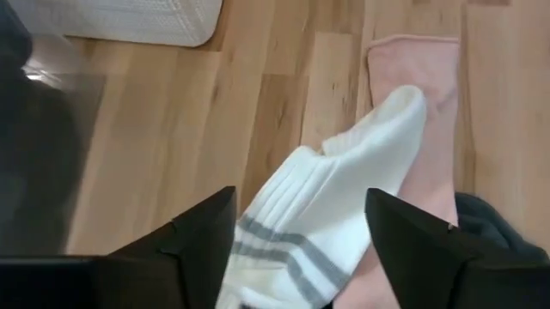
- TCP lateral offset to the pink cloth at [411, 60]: right: 4.6 inches
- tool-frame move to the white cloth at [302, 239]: right: 0.3 inches; down: 2.8 inches; forward: 2.9 inches
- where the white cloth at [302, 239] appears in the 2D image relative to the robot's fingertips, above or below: below
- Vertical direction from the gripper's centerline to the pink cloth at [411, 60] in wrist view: up
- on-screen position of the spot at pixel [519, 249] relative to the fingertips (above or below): below
